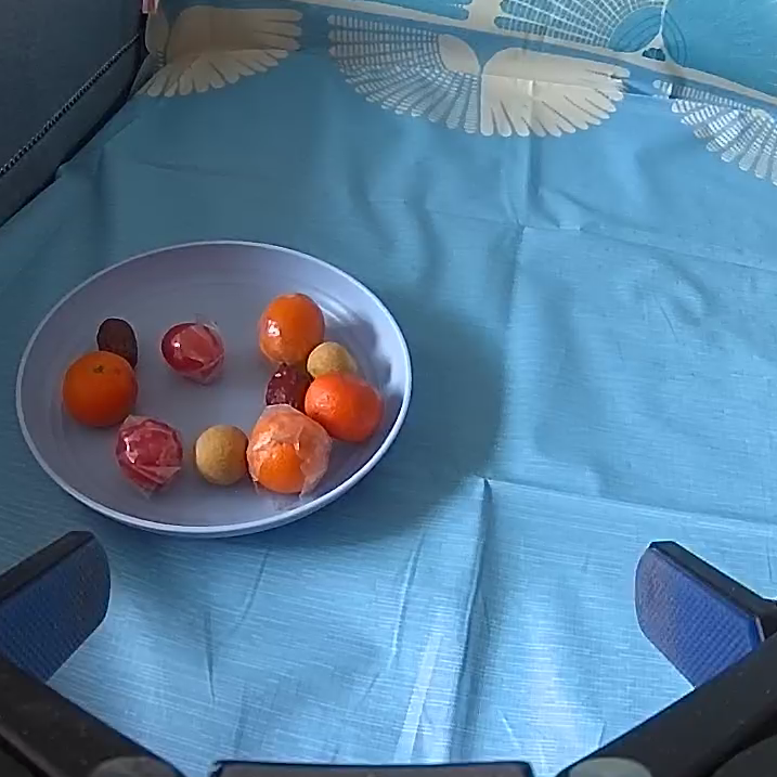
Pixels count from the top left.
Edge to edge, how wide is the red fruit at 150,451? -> 3.4 cm
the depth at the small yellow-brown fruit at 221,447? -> 36.5 cm
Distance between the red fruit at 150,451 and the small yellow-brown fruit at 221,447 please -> 3.3 cm
